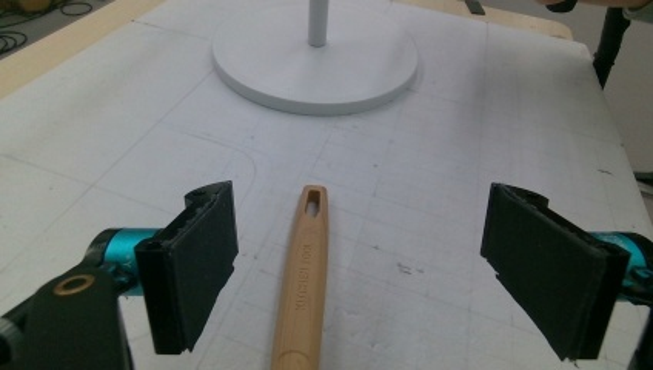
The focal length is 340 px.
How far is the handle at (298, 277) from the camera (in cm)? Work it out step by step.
Real span: about 2.3 cm
Edge pixels: (282, 276), (325, 279)
Apparent span = sqrt((325 - 282)^2 + (279 - 276)^2) = 43 px
Distance from the camera = focal length * real span / apparent span = 340 * 2.3 / 43 = 18.2 cm
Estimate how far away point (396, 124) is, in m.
0.287
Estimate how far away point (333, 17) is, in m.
0.385
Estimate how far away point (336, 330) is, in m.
0.176
